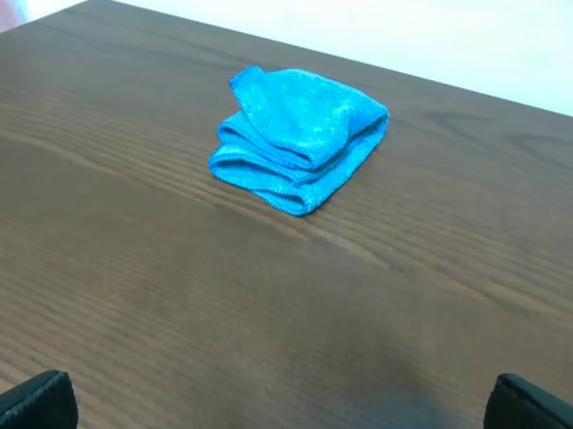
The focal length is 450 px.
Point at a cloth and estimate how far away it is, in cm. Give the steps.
Location: (303, 133)
Endpoints: (234, 114), (358, 166)
Span in pixels = sqrt((358 - 234)^2 + (166 - 114)^2) = 134 px
Actual span ≈ 11.7 cm
Depth = focal length * actual span / span in pixels = 450 * 11.7 / 134 = 39.3 cm
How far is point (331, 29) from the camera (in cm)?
58.2
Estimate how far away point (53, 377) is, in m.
0.088
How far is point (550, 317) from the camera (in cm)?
30.4
